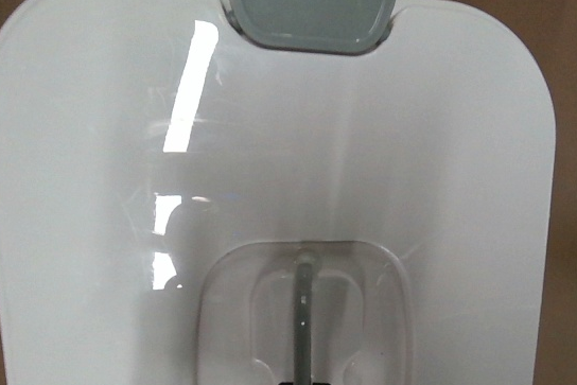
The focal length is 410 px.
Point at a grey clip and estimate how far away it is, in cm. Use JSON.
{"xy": [310, 17], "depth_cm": 17.0}
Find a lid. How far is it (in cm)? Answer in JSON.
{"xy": [104, 260], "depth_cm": 17.9}
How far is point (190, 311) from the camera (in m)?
0.191
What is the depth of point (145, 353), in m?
0.187
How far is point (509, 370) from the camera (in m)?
0.206
